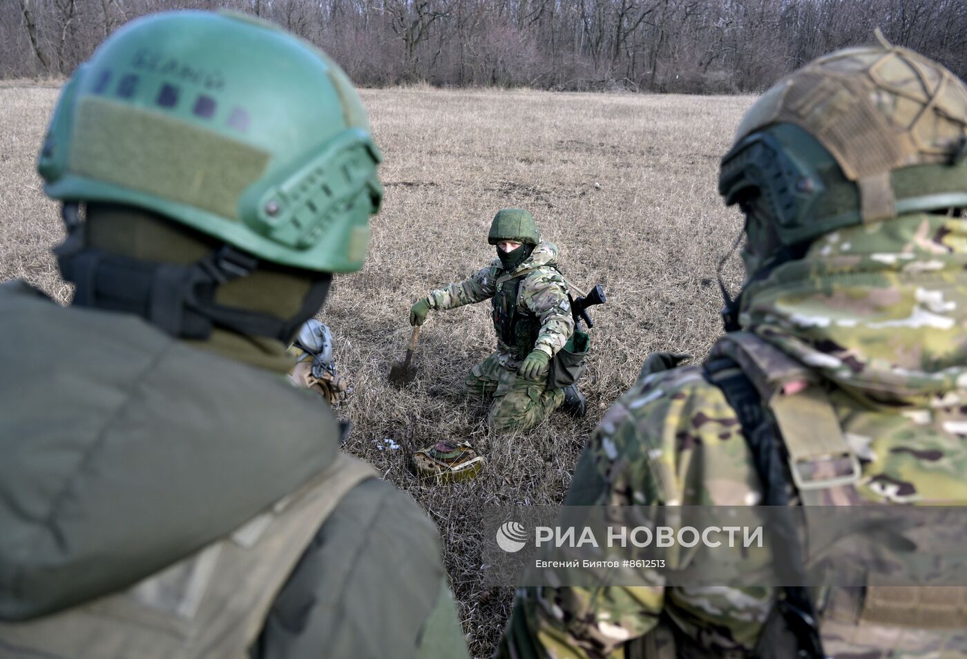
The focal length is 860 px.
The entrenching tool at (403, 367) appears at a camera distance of 3.739m.
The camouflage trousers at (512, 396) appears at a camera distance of 3.477m.
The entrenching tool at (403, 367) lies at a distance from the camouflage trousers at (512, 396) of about 0.541m.
